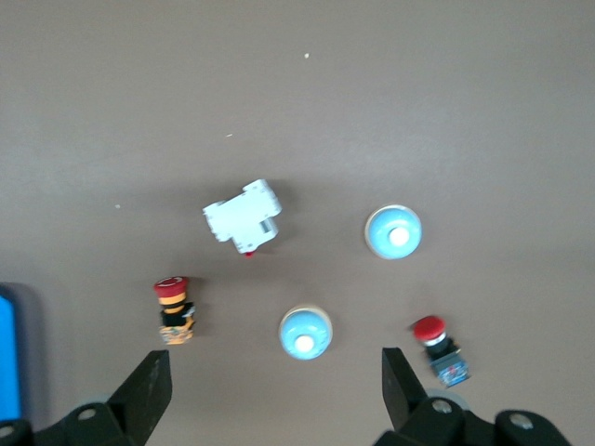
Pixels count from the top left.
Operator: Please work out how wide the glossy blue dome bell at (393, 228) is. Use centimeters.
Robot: Looks like 6.2 cm.
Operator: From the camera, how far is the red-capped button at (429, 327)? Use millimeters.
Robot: Roughly 423 mm from the viewpoint.
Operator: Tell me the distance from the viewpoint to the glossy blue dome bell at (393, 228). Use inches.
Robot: About 15.6 in.
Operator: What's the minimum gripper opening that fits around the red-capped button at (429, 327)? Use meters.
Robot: That'd be about 0.035 m.
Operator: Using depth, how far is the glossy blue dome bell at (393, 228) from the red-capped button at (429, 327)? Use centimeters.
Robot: 13.0 cm
